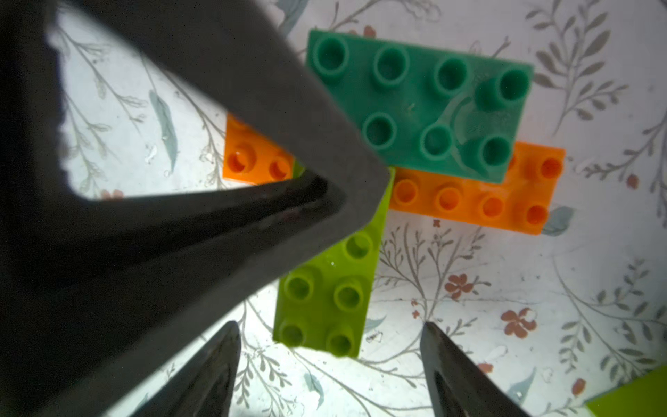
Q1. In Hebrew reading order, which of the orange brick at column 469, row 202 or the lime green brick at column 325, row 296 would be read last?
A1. the lime green brick

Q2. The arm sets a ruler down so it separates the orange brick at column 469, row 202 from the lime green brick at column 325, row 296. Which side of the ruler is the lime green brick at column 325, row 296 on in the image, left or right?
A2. left

